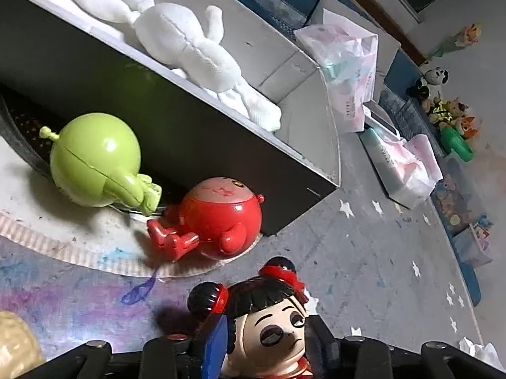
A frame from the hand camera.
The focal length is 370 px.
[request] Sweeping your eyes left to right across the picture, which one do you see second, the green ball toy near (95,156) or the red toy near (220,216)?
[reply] the red toy
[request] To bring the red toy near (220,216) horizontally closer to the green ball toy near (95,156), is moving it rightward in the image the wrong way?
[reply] yes
